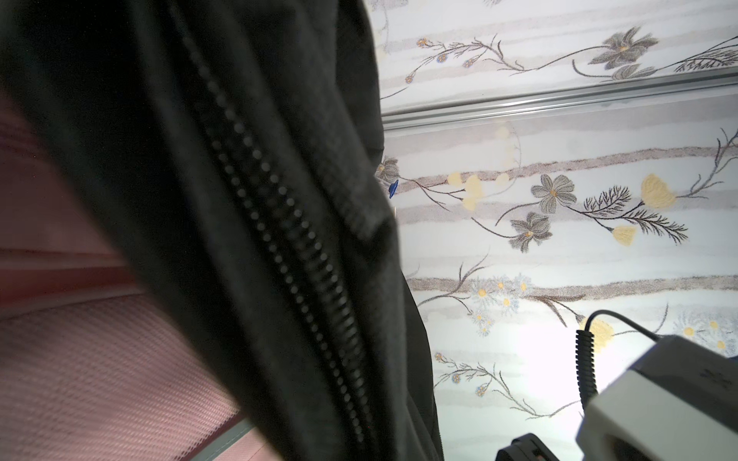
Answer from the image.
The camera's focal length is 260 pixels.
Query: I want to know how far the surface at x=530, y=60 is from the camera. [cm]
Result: 53.2 cm.
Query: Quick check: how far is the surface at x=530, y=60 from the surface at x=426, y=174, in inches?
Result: 12.2 in.
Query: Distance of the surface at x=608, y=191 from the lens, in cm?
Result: 61.6 cm.
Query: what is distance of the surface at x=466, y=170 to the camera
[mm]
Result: 681 mm.
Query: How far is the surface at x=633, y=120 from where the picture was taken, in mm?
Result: 616 mm.
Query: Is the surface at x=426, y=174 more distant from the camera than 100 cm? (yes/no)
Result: No.
